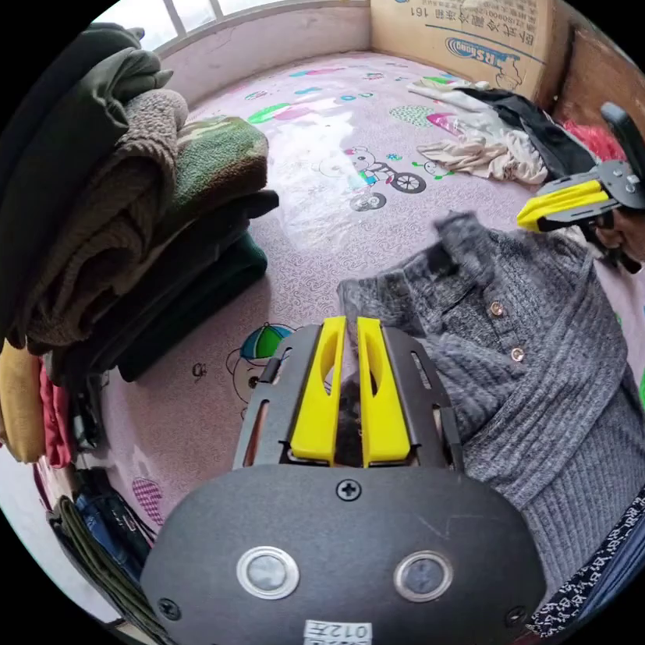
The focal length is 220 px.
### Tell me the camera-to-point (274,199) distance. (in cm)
17.4 cm

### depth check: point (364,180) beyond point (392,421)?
Yes

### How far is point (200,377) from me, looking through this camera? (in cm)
24.9 cm

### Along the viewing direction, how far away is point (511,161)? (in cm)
23.9 cm

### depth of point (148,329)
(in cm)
22.3 cm

